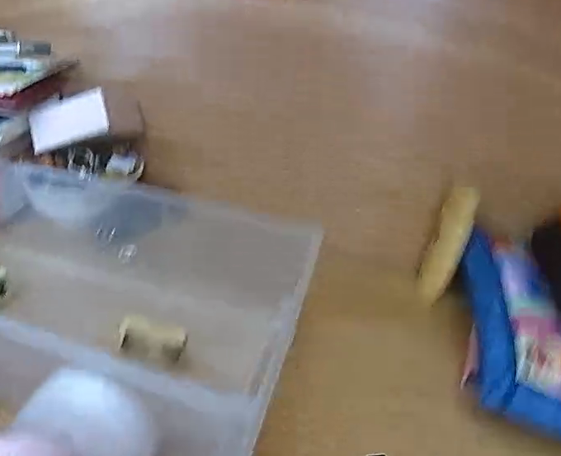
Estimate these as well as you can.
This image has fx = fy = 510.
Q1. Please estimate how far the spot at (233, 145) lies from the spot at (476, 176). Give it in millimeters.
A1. 215

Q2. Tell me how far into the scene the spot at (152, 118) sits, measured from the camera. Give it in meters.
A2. 0.443

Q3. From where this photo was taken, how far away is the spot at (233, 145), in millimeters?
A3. 446

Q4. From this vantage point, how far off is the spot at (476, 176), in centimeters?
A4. 42.6

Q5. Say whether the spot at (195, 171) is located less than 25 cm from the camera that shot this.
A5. No

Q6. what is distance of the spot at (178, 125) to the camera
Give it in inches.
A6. 17.5

